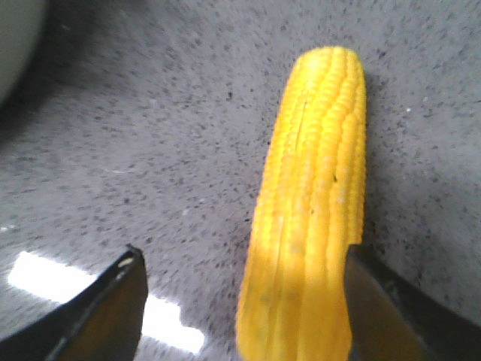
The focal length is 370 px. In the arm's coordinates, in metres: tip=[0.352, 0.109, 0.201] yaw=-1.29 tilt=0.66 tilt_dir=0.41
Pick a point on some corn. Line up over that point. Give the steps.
Corn: pixel (310, 208)
Where the gripper would land: (255, 276)
Offset right in the picture ≈ 0.025 m
Offset up in the picture ≈ 0.027 m
Picture right, in the arm's axes = (cos(yaw), sin(yaw)) = (cos(-1.29), sin(-1.29)) = (0.277, -0.961)
Picture up, in the arm's axes = (-sin(yaw), cos(yaw)) = (0.961, 0.277)
Move = offset right × picture right + offset up × picture up = 0.025 × (0.277, -0.961) + 0.027 × (0.961, 0.277) = (0.033, -0.017) m
Goal = tip + move = (0.352, 0.109) + (0.033, -0.017) = (0.385, 0.092) m
Length of the move = √(0.033² + (-0.017)²) = 0.037 m
Lined up to begin with (within 0.02 m)? 0.037 ≥ 0.02, so no
